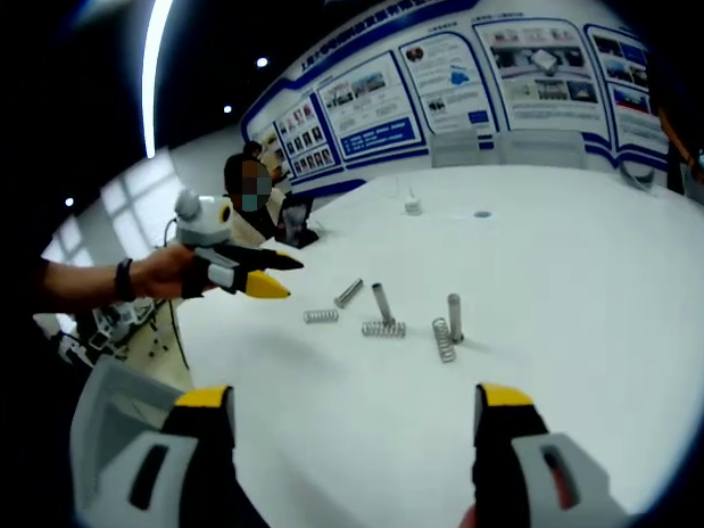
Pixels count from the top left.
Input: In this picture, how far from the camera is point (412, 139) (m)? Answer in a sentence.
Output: From the viewpoint of this photo, point (412, 139) is 2.13 metres away.
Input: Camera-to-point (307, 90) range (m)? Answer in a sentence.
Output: The estimated depth of point (307, 90) from the camera is 2.50 metres.
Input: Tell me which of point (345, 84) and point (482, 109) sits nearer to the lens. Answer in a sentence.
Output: In the depth comparison of point (345, 84) and point (482, 109), the closer one is point (482, 109).
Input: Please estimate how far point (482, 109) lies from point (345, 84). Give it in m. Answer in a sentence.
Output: The actual distance between point (482, 109) and point (345, 84) is close to 1.52 metres.
